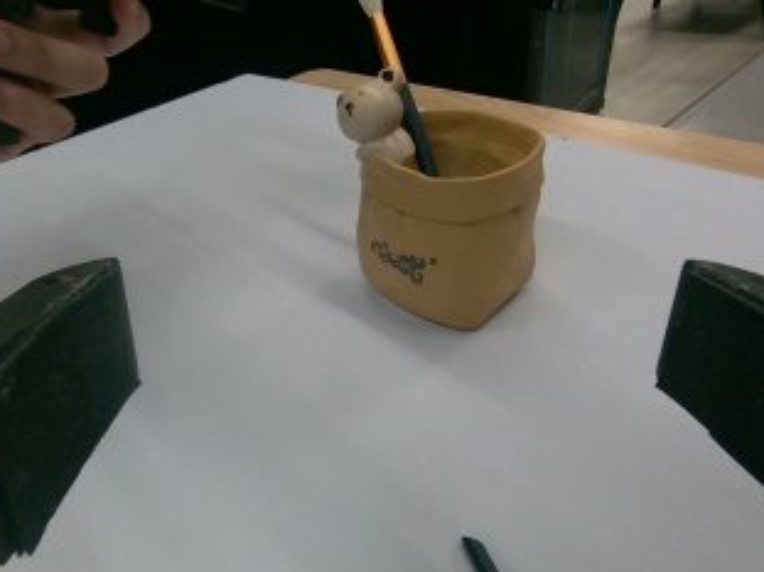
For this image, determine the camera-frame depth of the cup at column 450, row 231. 21.1 centimeters.
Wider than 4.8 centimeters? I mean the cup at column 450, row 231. Yes.
